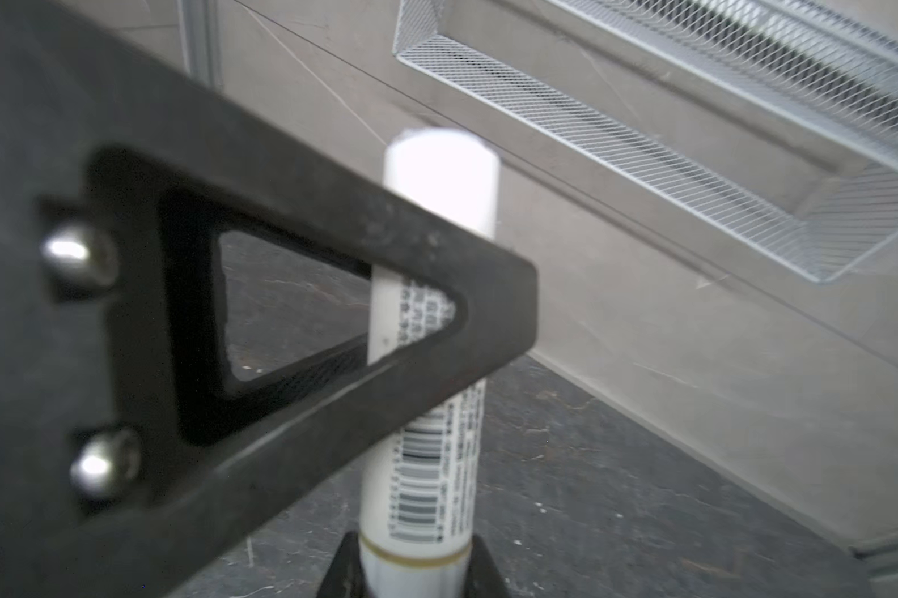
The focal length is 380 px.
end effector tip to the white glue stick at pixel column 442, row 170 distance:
83 mm
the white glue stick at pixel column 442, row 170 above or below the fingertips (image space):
above
